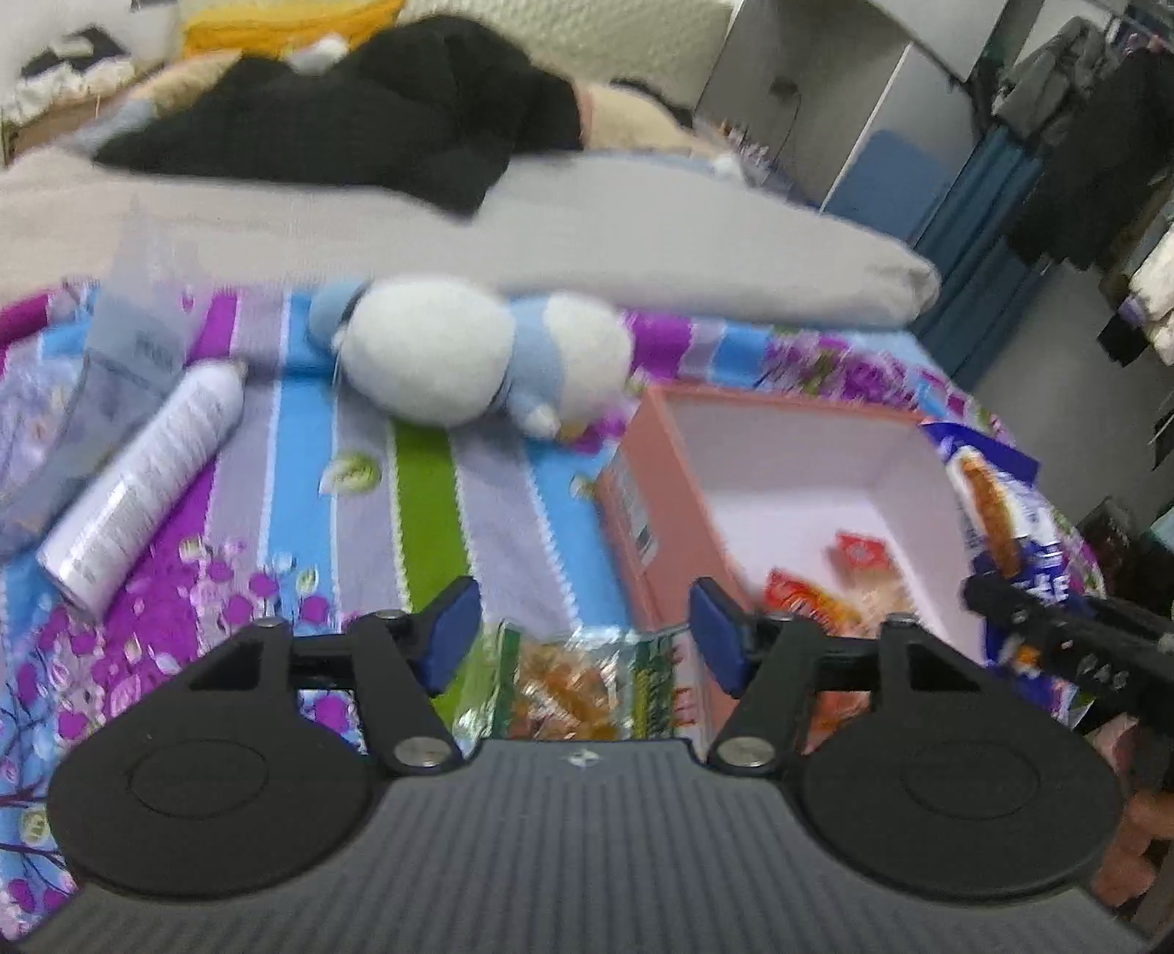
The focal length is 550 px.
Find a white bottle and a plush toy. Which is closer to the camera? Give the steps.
White bottle: at (124, 505), depth ≈ 25.0 cm
Plush toy: at (438, 352), depth ≈ 36.3 cm
Compare the depths: 25.0 < 36.3
Closer to the camera: white bottle
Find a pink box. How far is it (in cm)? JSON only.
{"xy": [723, 485], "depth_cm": 47.6}
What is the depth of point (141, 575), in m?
0.265
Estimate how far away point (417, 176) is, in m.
0.565
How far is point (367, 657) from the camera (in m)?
0.082
